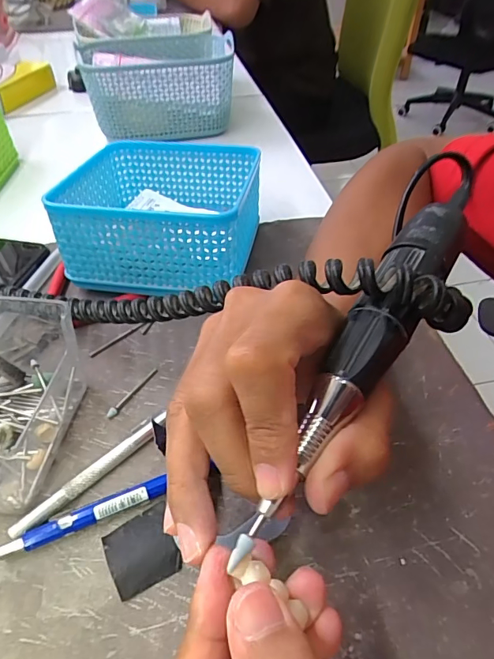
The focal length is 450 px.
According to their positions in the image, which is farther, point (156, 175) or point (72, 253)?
point (156, 175)

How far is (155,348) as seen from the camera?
0.294m

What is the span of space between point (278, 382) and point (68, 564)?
14.4cm

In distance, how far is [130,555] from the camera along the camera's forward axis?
20.0 centimetres

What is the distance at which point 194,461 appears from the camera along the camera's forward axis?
0.502 ft

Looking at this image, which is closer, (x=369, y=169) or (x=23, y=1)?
(x=369, y=169)

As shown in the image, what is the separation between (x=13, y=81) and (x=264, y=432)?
0.650m

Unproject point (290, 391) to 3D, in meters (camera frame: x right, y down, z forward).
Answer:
(0.013, 0.019, 0.137)

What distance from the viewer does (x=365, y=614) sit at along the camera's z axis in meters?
0.187

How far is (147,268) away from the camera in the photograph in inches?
11.81

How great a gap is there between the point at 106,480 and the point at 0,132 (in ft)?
1.292

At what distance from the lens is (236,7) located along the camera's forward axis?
1124 mm

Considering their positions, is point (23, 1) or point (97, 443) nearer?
point (97, 443)

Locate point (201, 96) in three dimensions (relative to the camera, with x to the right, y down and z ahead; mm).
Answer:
(-50, -254, 487)

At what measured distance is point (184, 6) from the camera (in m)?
1.100

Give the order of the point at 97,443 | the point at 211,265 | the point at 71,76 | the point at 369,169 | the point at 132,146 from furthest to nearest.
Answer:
the point at 71,76 → the point at 132,146 → the point at 369,169 → the point at 211,265 → the point at 97,443

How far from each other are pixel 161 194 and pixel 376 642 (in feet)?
1.151

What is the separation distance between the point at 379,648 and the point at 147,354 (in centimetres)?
19.7

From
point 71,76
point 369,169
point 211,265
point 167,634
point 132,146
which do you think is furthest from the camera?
point 71,76

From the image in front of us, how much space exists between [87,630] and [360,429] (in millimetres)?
141

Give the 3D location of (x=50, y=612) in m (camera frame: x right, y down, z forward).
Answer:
(-0.084, 0.120, 0.189)

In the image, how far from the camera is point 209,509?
0.484 ft

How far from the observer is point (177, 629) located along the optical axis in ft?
0.603
